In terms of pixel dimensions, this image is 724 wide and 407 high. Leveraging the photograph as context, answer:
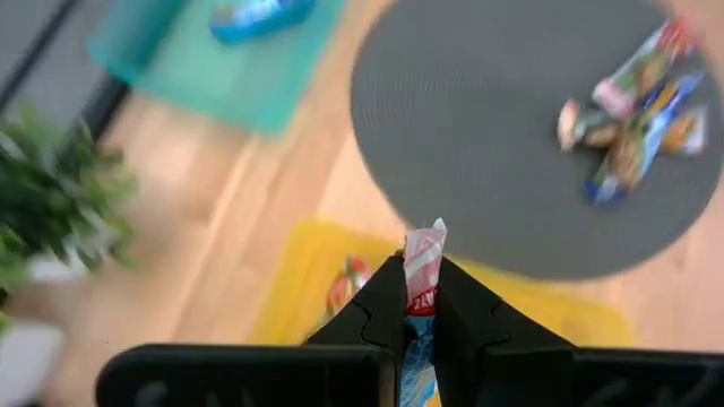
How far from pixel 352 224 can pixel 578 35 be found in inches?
12.76

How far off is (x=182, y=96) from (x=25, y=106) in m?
0.134

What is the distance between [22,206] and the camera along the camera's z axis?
25.2cm

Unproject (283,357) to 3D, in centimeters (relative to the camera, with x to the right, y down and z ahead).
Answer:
(-0.8, 1.4, 3.5)

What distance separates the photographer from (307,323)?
319mm

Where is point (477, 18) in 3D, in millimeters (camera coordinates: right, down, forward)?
(127, -212, 409)

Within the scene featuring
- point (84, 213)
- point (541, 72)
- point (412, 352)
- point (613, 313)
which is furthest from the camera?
point (541, 72)

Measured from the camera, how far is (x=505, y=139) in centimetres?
36.5

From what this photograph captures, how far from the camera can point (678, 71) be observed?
38.2 cm

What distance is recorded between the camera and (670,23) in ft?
1.312

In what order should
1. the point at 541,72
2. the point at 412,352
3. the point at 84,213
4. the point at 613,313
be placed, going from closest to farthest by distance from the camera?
the point at 412,352 < the point at 84,213 < the point at 613,313 < the point at 541,72

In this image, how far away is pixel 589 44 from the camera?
0.394 meters

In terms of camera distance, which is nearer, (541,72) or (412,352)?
(412,352)

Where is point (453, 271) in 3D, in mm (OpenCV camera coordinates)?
(22, 16, 90)

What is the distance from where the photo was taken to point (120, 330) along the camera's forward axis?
0.325 m

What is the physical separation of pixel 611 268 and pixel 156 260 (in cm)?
41.7

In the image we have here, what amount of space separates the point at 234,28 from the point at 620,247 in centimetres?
44.2

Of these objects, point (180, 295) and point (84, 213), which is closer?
point (84, 213)

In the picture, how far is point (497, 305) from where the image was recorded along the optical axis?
0.234 feet

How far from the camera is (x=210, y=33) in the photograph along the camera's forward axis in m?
0.414

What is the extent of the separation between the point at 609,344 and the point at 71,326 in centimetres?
47.3

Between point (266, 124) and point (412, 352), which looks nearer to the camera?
point (412, 352)

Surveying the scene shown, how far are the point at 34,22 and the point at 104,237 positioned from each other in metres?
0.324
